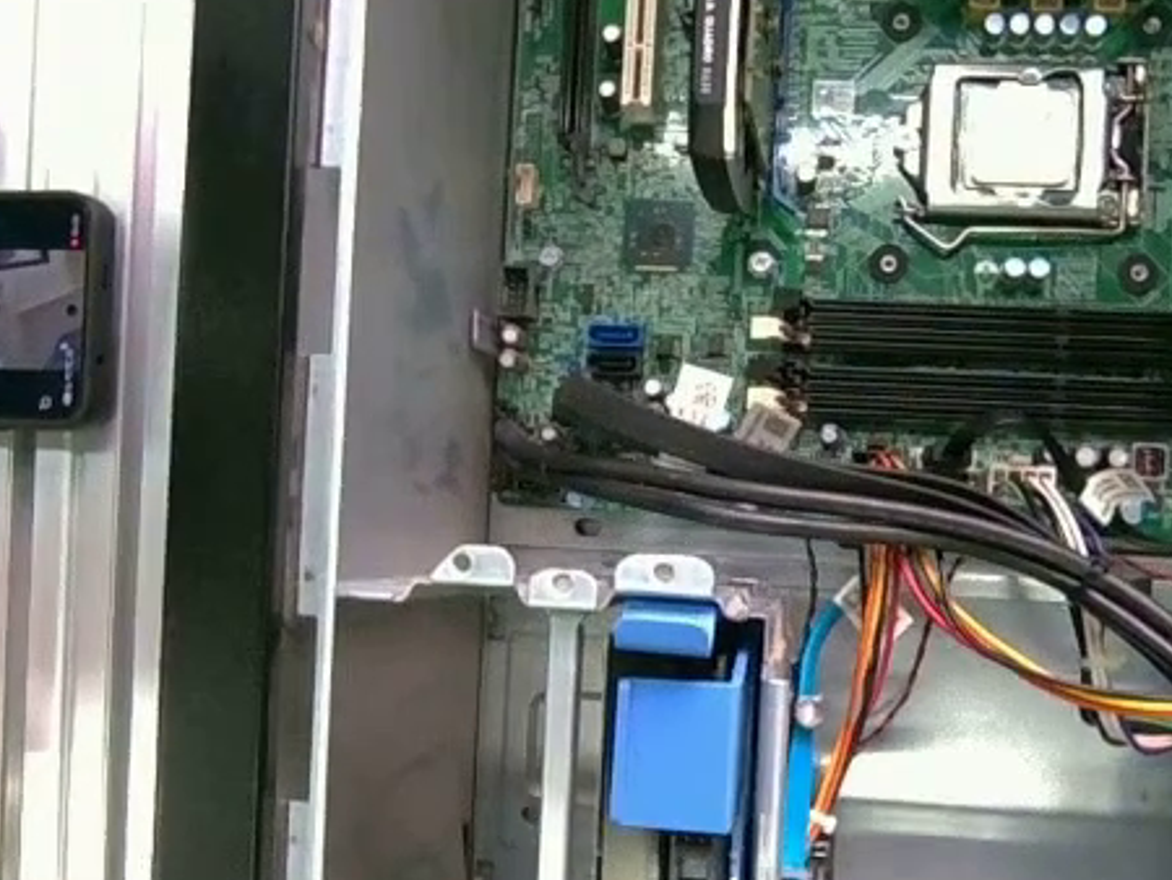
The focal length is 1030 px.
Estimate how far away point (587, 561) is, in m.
0.333
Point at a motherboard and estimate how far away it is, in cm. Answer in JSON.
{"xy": [931, 191], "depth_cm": 31.2}
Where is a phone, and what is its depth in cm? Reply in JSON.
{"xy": [1, 272], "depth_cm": 34.9}
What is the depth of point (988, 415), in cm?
30.8
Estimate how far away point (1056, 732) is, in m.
0.330
